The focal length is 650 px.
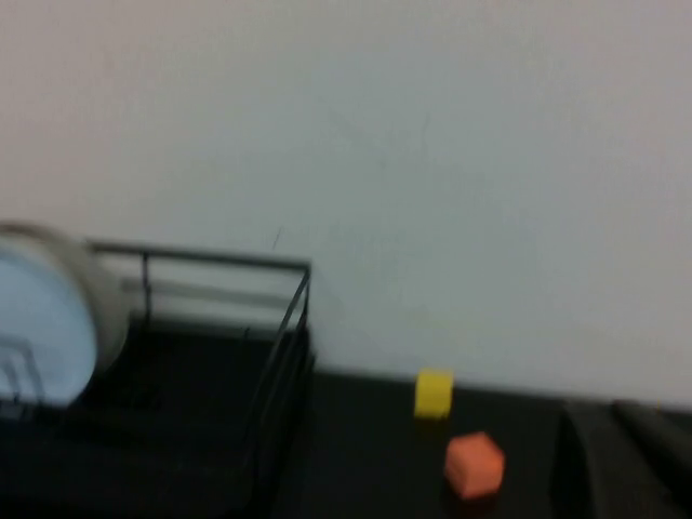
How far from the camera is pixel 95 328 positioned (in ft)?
1.98

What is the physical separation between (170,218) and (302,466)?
11.78 inches

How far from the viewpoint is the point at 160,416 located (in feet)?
2.20

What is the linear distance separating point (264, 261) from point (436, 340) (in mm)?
216

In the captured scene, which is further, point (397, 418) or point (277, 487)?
point (397, 418)

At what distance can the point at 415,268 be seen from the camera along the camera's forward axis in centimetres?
71.8

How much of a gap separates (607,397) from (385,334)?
26.7 centimetres

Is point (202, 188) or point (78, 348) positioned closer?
point (78, 348)

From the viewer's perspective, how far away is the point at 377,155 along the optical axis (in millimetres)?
668

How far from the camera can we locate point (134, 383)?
28.36 inches

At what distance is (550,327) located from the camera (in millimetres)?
734

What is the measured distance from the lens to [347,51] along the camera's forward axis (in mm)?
629

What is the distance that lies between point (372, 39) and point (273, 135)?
0.445 ft

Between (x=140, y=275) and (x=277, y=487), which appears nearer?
(x=277, y=487)

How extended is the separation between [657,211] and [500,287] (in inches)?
6.82

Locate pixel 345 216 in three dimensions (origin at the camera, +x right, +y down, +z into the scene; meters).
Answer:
(0.002, -0.061, 0.699)

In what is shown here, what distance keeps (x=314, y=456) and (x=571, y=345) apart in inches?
12.43

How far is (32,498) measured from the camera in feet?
1.83

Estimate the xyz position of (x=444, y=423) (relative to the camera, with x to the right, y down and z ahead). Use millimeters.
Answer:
(110, 162, 712)

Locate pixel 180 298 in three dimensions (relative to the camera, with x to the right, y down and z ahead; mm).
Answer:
(-190, 29, 762)

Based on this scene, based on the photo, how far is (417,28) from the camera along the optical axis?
615 mm
